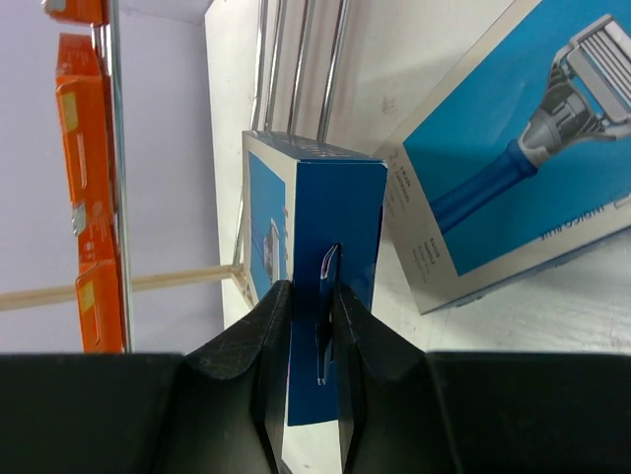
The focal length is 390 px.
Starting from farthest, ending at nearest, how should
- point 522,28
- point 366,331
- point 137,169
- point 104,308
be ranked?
point 137,169 → point 104,308 → point 522,28 → point 366,331

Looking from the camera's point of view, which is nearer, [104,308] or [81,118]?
[81,118]

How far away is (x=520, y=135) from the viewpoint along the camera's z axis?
17.7 centimetres

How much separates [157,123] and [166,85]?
0.239ft

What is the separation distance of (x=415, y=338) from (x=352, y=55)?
0.786ft

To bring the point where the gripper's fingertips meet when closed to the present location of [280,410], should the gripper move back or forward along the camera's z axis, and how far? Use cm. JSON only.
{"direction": "back", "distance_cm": 5.8}

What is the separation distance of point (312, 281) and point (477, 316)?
5.84 inches

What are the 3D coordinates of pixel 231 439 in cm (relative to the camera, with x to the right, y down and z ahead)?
(-1.2, 3.0, 5.6)

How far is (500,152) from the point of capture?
186 millimetres

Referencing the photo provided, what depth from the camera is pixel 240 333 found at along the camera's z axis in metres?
0.09

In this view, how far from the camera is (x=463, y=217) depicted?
208 millimetres

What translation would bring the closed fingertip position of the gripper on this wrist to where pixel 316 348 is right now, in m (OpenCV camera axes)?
(0.004, 0.026, 0.005)

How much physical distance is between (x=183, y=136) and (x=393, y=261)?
559 millimetres

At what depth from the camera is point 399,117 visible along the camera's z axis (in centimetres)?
29.0

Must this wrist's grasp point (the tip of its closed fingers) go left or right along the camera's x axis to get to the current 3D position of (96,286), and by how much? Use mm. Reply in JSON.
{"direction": "left", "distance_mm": 158}

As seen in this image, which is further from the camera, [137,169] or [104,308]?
[137,169]

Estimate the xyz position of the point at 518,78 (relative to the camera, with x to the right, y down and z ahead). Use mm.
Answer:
(94, -72, 176)

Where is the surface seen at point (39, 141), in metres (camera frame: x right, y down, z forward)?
(-0.441, -0.151, 0.618)

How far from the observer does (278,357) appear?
0.09 m

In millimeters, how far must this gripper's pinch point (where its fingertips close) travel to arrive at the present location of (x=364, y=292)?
24

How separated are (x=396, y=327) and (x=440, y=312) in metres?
0.05

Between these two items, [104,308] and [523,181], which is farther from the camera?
[104,308]

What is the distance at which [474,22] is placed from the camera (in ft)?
0.75

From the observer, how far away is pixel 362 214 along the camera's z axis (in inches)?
5.68

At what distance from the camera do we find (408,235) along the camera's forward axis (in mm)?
245

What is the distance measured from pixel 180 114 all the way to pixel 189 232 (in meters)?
0.22

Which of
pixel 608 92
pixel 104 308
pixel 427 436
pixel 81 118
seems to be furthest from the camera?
pixel 104 308
